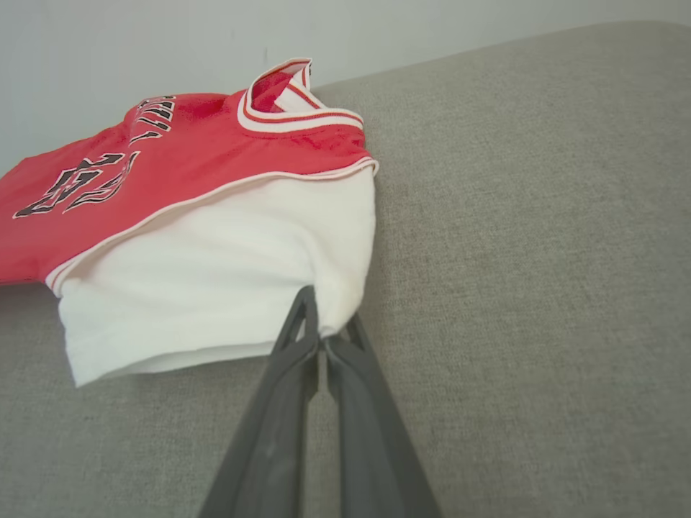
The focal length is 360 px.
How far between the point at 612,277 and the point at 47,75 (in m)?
0.693

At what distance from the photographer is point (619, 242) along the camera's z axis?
15.0 centimetres

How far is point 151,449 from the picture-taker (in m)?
0.136

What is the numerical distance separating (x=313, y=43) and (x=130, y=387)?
0.463 metres

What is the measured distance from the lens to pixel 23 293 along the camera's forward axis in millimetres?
204

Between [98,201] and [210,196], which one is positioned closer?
[210,196]

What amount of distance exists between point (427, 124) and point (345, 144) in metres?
0.065

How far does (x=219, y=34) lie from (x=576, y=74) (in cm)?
41.8

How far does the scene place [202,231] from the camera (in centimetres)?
15.1

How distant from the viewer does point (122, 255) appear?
14.8cm

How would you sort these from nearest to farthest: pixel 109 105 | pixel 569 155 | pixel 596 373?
1. pixel 596 373
2. pixel 569 155
3. pixel 109 105

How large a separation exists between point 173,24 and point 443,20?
0.345 m

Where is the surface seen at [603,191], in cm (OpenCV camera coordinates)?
(12.2, -3.2, 16.9)

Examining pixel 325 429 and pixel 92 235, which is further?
pixel 92 235

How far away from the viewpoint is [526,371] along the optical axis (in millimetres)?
127

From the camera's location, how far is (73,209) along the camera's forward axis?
192 mm

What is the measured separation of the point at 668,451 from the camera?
0.348ft

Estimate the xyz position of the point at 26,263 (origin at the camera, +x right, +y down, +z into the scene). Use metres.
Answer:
(-0.155, 0.002, 0.162)

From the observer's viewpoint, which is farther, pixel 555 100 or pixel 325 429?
pixel 555 100

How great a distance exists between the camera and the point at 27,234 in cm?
18.1

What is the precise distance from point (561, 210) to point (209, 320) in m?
0.161

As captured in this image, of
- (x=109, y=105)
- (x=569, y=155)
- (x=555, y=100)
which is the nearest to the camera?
(x=569, y=155)

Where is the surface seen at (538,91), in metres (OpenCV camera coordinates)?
(0.128, -0.112, 0.237)
